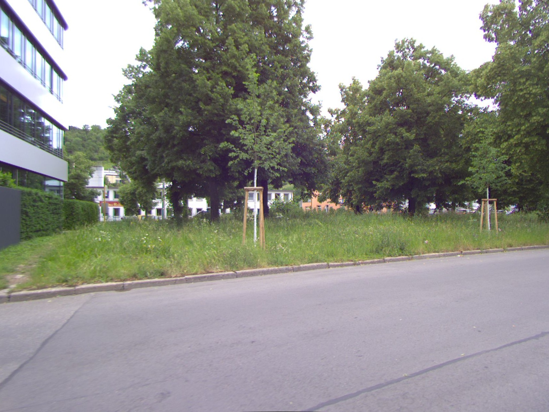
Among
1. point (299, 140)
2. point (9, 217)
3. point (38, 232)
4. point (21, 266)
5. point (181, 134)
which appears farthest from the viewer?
point (299, 140)

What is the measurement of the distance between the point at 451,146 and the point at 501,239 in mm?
12272

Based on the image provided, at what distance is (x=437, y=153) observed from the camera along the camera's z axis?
2440cm

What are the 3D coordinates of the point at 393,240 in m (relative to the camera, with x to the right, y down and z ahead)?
(3.69, 1.02, 10.37)

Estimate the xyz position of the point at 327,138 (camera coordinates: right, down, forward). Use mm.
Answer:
(3339, -4041, 21077)

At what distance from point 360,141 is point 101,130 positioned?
65.9ft

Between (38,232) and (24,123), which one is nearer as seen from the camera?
(38,232)

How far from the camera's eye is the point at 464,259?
9.42 metres

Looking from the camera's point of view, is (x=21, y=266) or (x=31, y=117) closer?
(x=21, y=266)

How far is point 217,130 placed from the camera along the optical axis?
56.2 feet

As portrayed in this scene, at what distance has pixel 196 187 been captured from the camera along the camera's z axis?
28.5 meters

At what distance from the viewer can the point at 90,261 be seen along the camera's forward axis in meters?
7.21

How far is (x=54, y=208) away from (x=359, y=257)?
43.0 feet

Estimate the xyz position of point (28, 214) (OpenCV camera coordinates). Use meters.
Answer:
(-8.12, 0.27, 11.42)

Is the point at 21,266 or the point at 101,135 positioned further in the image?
the point at 101,135

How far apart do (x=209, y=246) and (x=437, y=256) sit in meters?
6.88

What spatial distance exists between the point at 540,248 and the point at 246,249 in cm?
1143

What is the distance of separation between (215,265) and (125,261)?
1855 mm

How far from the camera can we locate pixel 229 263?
7527 mm

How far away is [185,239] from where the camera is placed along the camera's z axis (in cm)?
1015

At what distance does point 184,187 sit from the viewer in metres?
27.5

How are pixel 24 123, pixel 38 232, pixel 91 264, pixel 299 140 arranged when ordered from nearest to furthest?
pixel 91 264 → pixel 38 232 → pixel 299 140 → pixel 24 123

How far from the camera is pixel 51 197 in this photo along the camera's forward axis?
14.3m
